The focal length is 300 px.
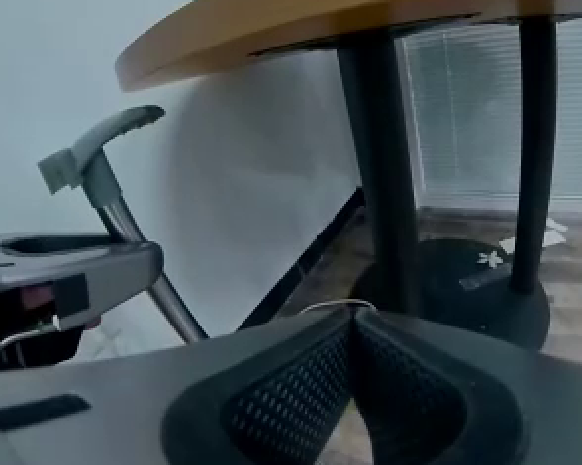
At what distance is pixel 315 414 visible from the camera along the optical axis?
96 mm

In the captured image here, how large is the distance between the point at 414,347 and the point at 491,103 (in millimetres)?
1084

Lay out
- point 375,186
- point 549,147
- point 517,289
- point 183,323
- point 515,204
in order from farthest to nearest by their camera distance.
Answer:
point 515,204, point 517,289, point 549,147, point 375,186, point 183,323

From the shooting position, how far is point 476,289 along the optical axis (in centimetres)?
75.3

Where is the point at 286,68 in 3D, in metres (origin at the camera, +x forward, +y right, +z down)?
(0.858, -0.033, -0.513)

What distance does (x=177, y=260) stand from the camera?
0.680 meters

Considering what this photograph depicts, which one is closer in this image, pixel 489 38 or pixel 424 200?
pixel 489 38

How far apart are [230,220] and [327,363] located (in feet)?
2.339

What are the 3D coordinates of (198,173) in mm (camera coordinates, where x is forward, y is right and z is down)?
(695, -218, -133)

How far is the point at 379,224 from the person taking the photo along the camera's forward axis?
1.371 ft

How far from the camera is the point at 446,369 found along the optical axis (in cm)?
7.0

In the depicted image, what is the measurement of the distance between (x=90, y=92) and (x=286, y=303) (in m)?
0.767

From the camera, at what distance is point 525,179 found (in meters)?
0.529

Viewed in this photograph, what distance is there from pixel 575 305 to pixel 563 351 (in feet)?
0.504

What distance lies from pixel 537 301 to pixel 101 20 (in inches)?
46.97

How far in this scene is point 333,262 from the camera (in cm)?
107.8

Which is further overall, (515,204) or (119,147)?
(515,204)

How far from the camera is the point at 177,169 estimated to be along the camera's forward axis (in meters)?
0.650

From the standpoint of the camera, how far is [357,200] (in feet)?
4.307

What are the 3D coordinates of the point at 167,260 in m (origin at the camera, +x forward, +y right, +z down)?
(0.660, -0.269, 0.064)

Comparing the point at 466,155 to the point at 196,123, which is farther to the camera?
the point at 466,155

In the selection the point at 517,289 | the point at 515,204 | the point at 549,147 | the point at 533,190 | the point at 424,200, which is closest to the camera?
the point at 549,147
